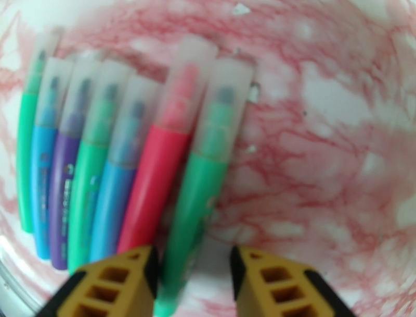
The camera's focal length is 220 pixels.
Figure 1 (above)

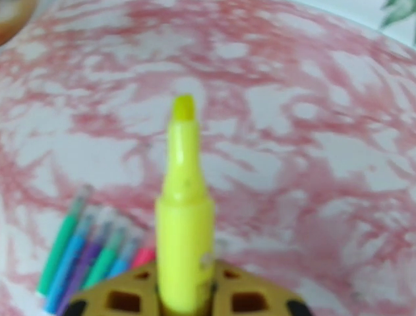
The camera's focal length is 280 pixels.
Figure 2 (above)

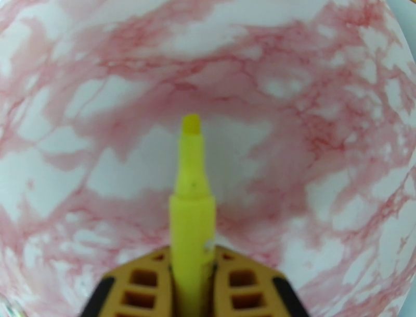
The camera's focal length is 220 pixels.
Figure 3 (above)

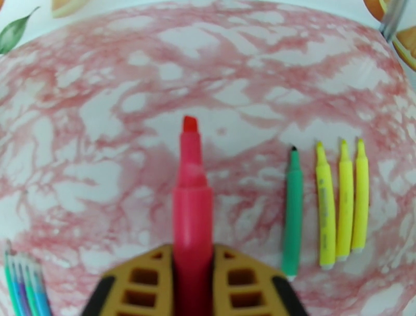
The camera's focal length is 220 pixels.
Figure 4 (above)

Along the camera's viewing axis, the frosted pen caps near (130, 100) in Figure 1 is 3.3 in out.
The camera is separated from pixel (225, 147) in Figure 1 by 3.1 in.
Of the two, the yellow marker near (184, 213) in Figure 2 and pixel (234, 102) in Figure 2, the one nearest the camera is the yellow marker near (184, 213) in Figure 2.
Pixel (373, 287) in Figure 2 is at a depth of 8.0 in.
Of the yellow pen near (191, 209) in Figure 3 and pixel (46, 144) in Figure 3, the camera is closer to the yellow pen near (191, 209) in Figure 3.
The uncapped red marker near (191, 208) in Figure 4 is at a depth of 2.9 in.
